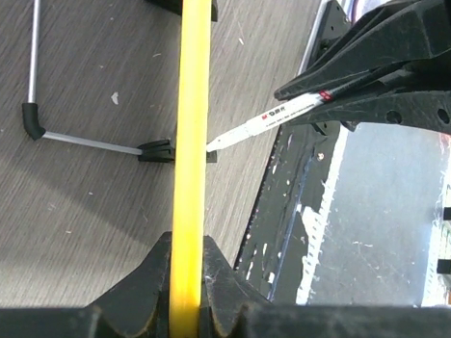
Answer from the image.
Please check if the fingers are aligned to the white marker near (306, 102) within 3 cm. No.
Looking down the gripper's axis, how far ahead of the tips is the white marker near (306, 102)? Give it in cm. Number only. 11.9
